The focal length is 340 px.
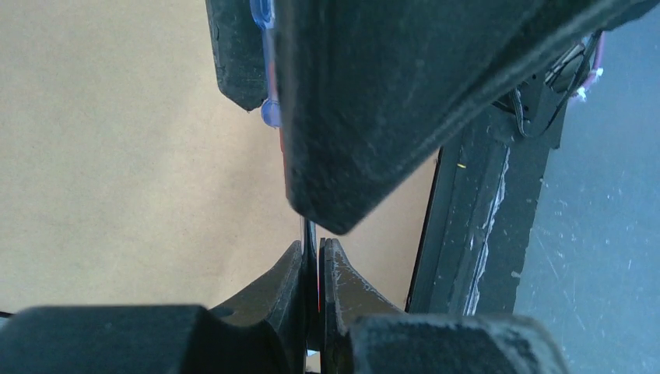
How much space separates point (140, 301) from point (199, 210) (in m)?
0.07

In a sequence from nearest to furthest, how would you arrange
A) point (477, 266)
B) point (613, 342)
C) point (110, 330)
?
point (110, 330), point (477, 266), point (613, 342)

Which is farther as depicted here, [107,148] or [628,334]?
[628,334]

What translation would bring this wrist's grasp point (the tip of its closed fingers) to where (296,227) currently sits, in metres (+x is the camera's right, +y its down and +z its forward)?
(-0.021, 0.003, 0.104)

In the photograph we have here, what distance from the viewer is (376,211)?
0.27 m

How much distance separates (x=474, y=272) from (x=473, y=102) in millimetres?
302

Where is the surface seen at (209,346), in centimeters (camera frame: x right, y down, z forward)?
(-1.2, 1.5, 3.3)

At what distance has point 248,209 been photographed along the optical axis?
0.24 m

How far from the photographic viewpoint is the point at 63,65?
0.22 meters

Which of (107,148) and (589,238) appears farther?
(589,238)

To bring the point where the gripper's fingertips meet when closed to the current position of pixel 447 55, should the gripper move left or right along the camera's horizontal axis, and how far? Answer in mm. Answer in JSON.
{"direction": "right", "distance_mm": 22}

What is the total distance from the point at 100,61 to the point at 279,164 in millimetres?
139

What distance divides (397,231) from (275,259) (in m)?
0.10

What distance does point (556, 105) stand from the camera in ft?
1.21

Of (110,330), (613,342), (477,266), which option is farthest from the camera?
(613,342)

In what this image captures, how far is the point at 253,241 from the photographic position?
0.792ft

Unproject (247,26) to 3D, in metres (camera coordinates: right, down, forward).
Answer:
(-0.025, -0.048, 0.097)

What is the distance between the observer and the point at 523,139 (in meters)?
0.35

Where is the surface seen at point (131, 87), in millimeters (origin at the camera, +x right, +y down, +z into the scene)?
(-141, -71, 229)

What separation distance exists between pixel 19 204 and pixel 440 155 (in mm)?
306

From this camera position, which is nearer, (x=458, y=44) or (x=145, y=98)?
(x=458, y=44)

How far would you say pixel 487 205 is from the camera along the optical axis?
1.074 feet

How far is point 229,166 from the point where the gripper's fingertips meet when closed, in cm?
12.5

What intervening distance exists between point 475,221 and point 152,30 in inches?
12.41

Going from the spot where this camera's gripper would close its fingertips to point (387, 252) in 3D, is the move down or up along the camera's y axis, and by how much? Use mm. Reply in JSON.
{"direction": "down", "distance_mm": 25}

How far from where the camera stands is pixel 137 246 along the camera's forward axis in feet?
0.72

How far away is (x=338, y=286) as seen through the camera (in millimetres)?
90
